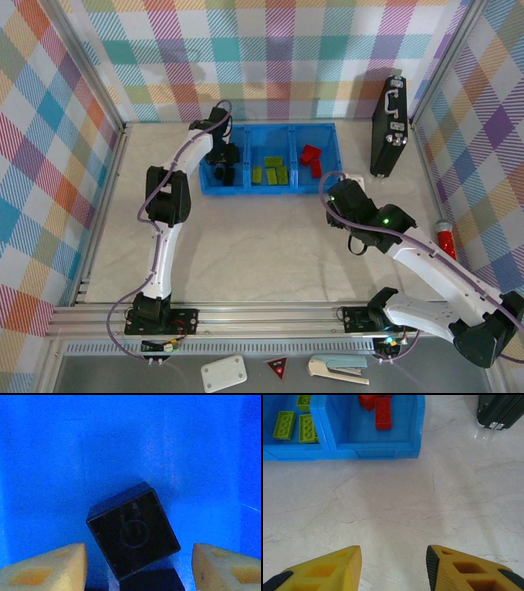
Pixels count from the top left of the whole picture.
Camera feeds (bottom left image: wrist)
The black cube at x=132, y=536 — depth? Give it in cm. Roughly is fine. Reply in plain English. The camera's distance to the black cube at x=132, y=536 comes out to 10 centimetres.
